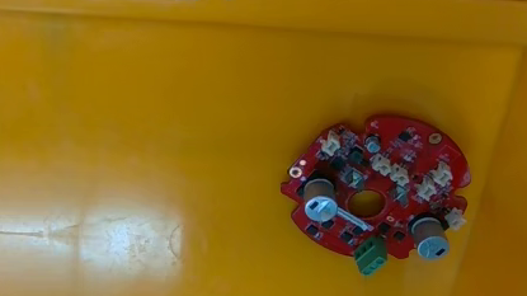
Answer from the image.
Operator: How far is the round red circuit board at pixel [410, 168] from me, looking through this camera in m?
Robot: Depth: 0.245 m.
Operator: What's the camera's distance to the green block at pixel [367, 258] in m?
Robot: The green block at pixel [367, 258] sits about 0.263 m away.
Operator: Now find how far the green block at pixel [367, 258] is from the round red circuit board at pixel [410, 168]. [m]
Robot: 0.056 m
